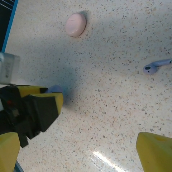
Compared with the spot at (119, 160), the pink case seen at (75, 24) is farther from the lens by 0.079m.
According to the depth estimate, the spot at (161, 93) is 0.182m from the camera.
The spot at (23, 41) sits 0.467m from the camera.
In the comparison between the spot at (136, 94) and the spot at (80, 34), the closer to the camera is the spot at (136, 94).
